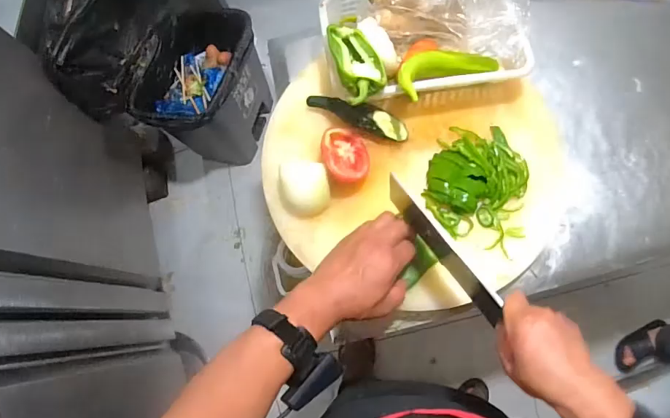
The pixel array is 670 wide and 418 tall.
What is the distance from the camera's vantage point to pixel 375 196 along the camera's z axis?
0.58 meters

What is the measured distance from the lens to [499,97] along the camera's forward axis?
0.61 meters

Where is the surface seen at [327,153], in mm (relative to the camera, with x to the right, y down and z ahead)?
(-11, -69, 551)

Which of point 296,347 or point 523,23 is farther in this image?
point 523,23

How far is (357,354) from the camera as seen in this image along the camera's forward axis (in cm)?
134.3

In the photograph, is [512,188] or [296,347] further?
[512,188]

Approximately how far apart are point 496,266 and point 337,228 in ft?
0.69

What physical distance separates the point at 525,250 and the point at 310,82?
384mm

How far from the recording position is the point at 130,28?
1.12 m

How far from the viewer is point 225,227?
1.51 m

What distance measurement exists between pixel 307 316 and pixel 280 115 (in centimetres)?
32.4

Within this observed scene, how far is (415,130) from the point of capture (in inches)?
23.61

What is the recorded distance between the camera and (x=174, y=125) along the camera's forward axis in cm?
113.3

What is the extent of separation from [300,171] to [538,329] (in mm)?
338

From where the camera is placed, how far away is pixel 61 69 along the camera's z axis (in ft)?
3.00

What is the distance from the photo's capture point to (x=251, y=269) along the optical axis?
56.24 inches

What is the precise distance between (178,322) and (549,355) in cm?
129.5

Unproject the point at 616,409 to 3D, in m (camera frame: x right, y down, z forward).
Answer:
(0.239, 0.164, 0.299)

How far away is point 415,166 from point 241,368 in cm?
35.2

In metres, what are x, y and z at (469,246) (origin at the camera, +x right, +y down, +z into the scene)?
(0.170, 0.045, 0.549)
